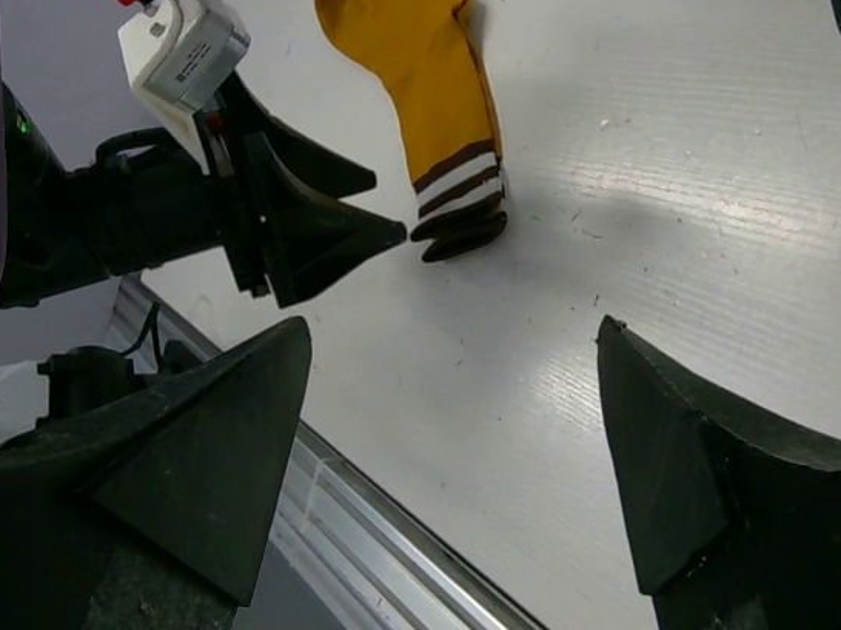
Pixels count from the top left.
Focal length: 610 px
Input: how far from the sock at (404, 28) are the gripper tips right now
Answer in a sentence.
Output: The distance separating the sock at (404, 28) from the fingertips is 38.7cm.
